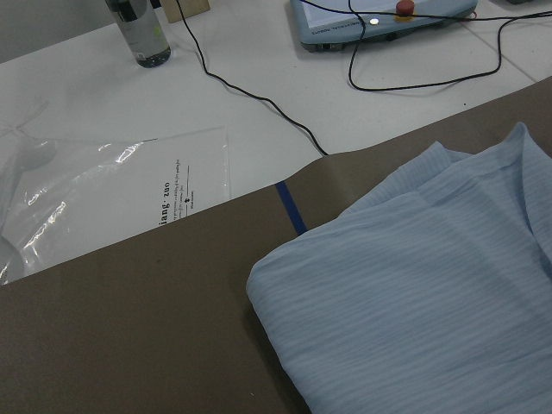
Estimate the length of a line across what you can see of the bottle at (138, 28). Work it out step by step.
True span ≈ 6.7 cm
Endpoints: (124, 36), (158, 19)
Apparent span = sqrt((158 - 124)^2 + (36 - 19)^2) = 38 px
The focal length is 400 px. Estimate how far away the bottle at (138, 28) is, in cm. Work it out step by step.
Depth = focal length * true span / apparent span = 400 * 6.7 / 38 = 70.5 cm
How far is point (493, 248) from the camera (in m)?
0.32
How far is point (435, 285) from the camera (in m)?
0.31
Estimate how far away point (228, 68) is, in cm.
71.3
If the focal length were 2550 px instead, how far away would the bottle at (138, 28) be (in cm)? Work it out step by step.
Depth = focal length * true span / apparent span = 2550 * 6.7 / 38 = 449.6 cm
